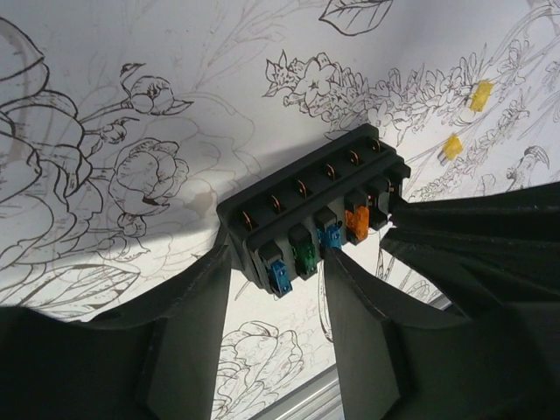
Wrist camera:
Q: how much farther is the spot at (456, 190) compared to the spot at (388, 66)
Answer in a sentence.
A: The spot at (456, 190) sits deeper in the scene than the spot at (388, 66), by 117 mm.
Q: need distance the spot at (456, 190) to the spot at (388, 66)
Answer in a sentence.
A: The distance of the spot at (456, 190) from the spot at (388, 66) is about 160 mm.
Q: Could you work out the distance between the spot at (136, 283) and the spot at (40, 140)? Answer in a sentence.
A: The actual distance between the spot at (136, 283) and the spot at (40, 140) is close to 72 mm.
